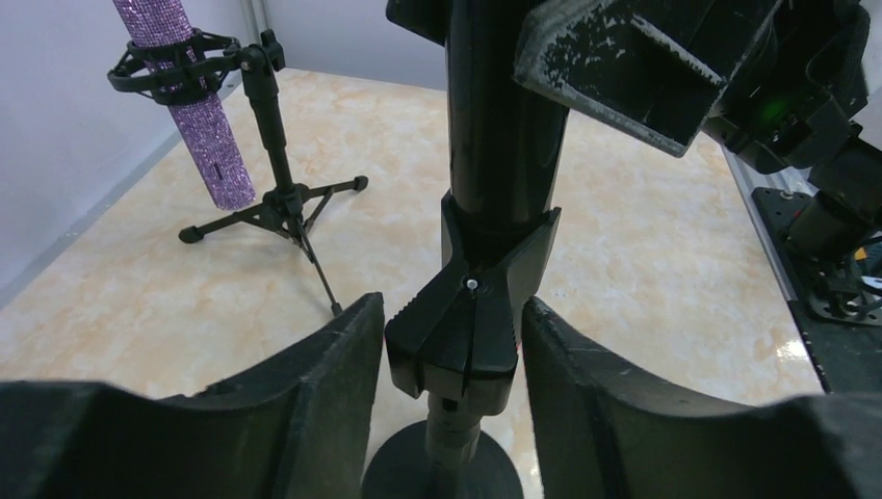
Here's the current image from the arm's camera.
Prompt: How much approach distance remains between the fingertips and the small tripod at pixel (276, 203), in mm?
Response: 209

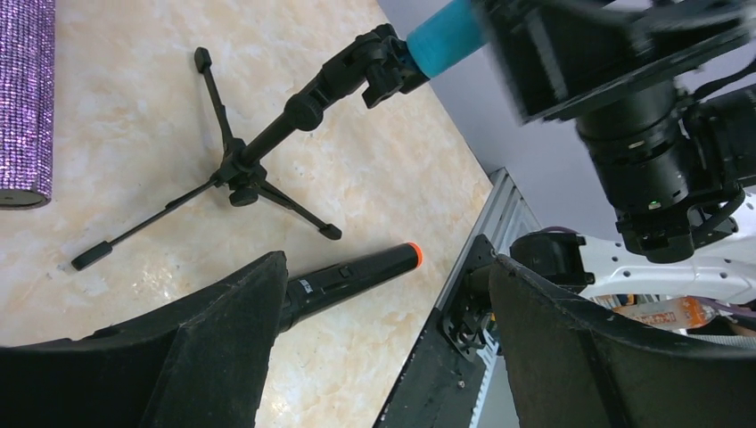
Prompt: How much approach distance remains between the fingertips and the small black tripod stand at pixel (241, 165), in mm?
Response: 137

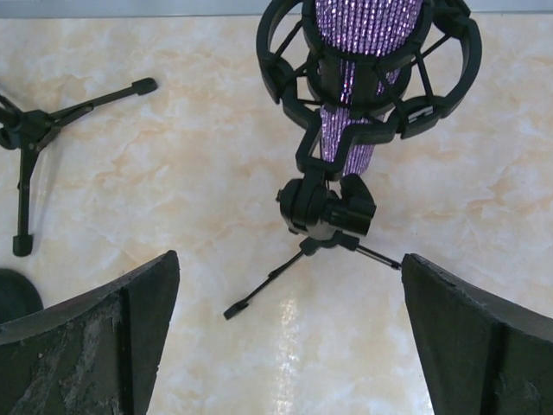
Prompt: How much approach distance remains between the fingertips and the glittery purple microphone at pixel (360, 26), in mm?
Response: 60

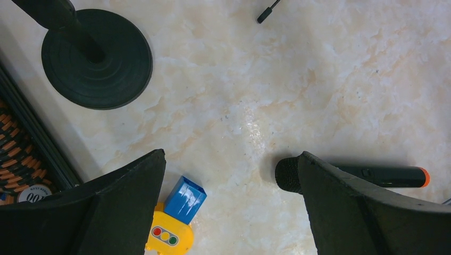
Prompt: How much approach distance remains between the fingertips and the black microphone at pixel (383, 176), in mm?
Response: 70

